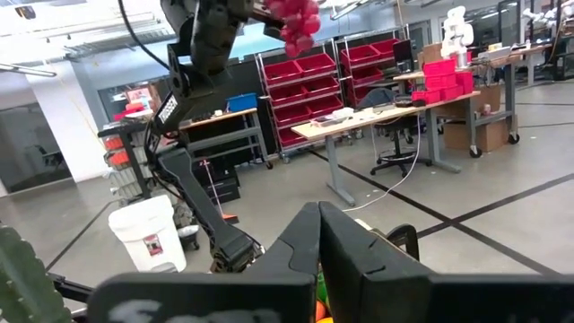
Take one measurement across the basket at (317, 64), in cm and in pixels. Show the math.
Real size: about 52.3 cm
Edges: (300, 68), (332, 61)
Size in pixels = sqrt((332 - 300)^2 + (68 - 61)^2) = 33 px
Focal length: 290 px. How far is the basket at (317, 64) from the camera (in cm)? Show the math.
Depth = focal length * real size / size in pixels = 290 * 52.3 / 33 = 459.6 cm
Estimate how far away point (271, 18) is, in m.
0.365
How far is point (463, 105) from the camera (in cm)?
305.4
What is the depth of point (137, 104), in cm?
292.9
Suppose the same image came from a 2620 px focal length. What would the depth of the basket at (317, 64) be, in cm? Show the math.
Depth = focal length * real size / size in pixels = 2620 * 52.3 / 33 = 4152.3 cm
